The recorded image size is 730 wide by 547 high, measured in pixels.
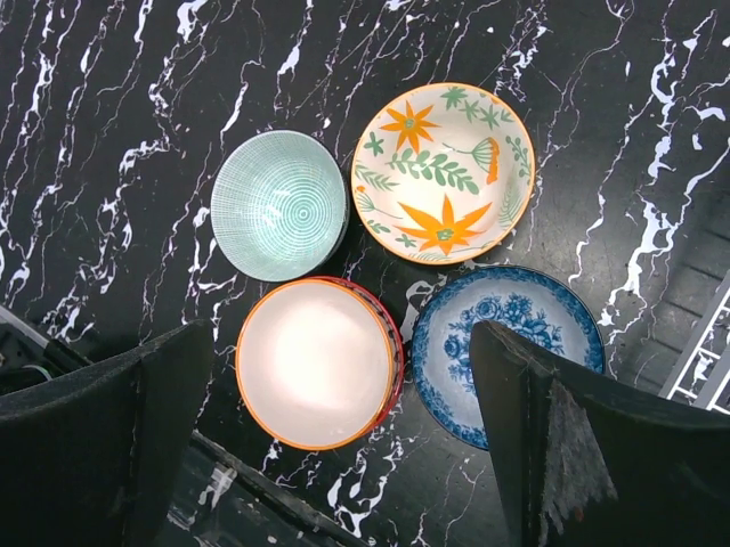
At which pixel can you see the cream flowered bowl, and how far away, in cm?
(443,171), 33.9 cm

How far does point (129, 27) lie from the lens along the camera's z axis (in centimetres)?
44.7

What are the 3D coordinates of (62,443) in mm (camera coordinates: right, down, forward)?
(-49, 27, 72)

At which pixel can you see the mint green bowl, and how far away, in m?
(280, 204), 0.362 m

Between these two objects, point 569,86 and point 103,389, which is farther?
point 569,86

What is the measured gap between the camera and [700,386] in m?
0.295

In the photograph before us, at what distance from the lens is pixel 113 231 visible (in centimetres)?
44.8

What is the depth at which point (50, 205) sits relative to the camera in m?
0.475

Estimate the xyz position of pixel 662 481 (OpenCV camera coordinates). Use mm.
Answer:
(40, 27, 59)

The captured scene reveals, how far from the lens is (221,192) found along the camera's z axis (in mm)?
346

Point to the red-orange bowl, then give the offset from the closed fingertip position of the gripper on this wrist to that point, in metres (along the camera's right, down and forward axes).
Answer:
(316, 364), offset (-0.027, 0.045, 0.171)

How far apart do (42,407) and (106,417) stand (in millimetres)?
13

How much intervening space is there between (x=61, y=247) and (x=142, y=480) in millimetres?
467

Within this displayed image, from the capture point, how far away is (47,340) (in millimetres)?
472

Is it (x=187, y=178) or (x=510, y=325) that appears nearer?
(x=510, y=325)

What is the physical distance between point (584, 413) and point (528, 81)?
0.315 metres

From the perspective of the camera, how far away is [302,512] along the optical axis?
15.03 inches

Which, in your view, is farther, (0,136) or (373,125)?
(0,136)

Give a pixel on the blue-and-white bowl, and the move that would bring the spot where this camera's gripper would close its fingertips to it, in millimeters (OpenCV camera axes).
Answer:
[449, 341], offset (69, 29, 177)

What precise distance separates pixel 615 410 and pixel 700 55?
1.109ft

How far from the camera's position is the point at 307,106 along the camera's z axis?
38.5cm
